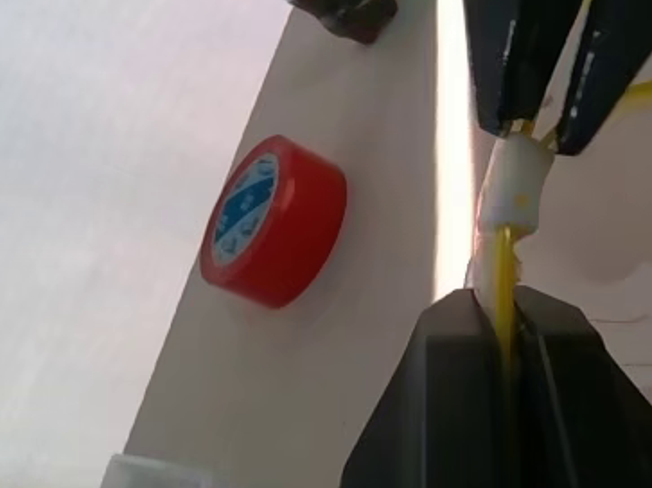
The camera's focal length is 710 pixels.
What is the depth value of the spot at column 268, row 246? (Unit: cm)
Approximately 45.6cm.
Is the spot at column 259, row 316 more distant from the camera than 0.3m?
yes
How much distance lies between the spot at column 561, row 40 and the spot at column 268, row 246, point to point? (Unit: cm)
About 38.3cm.
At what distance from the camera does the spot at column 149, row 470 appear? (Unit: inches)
Its depth is about 18.8in.
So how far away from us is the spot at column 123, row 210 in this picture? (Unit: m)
Approximately 0.830m.
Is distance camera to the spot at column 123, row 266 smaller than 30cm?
no
